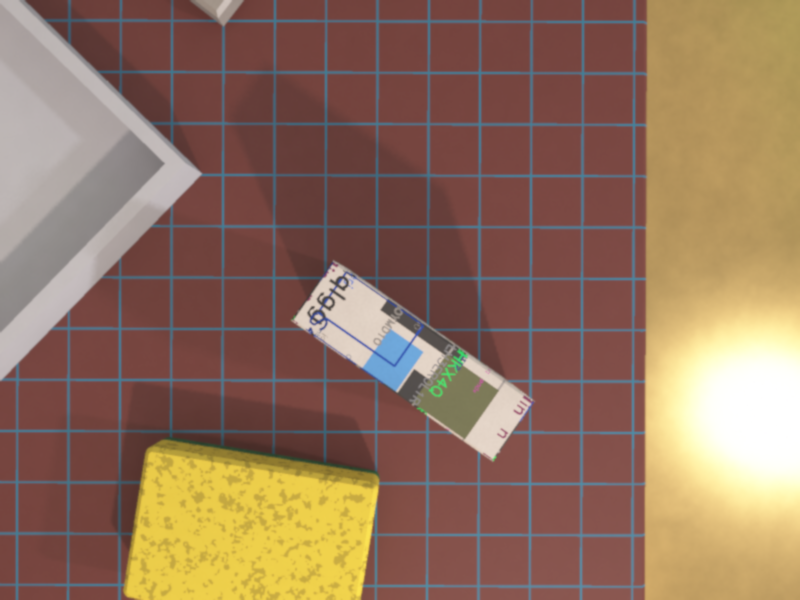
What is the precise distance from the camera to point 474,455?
1.145ft

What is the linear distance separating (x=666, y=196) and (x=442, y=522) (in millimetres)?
771

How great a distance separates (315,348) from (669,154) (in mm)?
794

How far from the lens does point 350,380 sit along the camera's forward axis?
1.145ft

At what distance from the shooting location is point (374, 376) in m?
0.275

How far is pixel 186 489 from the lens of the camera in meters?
0.324

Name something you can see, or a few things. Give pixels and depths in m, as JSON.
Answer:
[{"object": "sponge", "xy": [248, 526], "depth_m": 0.324}]

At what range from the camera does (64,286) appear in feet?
1.057

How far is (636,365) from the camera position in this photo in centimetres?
34.9

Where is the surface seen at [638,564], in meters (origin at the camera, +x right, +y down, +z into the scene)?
(0.112, 0.124, 0.349)

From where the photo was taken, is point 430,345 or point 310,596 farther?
point 310,596

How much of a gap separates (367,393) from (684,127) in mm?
810

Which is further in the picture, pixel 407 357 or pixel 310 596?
pixel 310 596

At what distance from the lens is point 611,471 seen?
13.74 inches

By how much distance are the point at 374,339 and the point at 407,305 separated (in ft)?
0.251

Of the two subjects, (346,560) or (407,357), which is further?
(346,560)

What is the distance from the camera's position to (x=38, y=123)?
346mm

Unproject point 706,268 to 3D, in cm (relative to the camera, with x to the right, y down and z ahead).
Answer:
(41.3, -4.2, 99.8)
